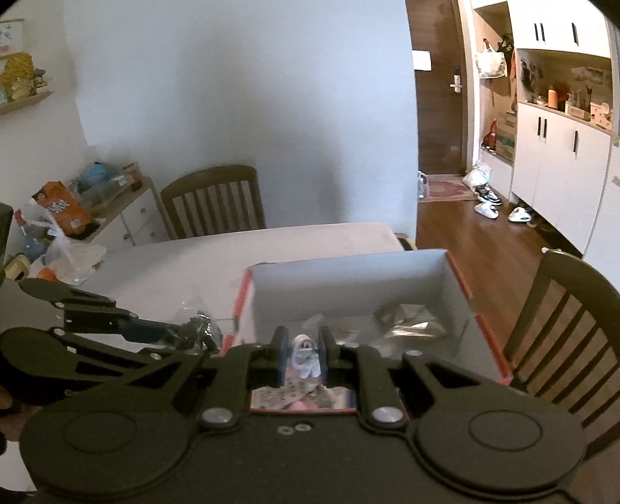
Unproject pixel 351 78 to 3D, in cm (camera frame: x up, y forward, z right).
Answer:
(71.8, 95.0, 17.1)

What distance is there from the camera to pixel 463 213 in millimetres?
1991

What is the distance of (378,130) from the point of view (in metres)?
1.073

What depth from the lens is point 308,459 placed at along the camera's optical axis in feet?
0.145

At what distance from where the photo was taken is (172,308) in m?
0.482

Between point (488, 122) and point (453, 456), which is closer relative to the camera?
point (453, 456)

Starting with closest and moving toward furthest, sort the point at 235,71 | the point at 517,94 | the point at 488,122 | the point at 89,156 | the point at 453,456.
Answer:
1. the point at 453,456
2. the point at 235,71
3. the point at 89,156
4. the point at 517,94
5. the point at 488,122

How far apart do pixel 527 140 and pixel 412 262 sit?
2017 mm

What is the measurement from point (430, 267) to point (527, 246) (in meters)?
1.802

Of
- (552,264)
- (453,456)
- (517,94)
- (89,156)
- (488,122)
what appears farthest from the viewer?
(488,122)

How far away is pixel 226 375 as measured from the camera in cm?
7.2

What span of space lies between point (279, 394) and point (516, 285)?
157.0 cm

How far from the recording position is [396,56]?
88.2 centimetres

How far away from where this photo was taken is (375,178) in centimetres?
120.1

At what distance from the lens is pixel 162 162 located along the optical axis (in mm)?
1144

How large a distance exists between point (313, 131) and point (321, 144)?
66 millimetres

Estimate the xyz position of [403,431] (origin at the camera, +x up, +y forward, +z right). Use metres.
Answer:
(-0.036, 0.052, 0.021)

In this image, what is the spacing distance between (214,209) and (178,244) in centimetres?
59.7

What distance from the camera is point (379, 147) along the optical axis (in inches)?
44.01

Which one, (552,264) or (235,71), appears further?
(235,71)

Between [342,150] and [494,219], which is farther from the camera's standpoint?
[494,219]

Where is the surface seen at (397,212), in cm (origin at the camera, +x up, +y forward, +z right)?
(23.5, 129.4, 42.2)

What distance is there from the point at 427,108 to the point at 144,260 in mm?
2604
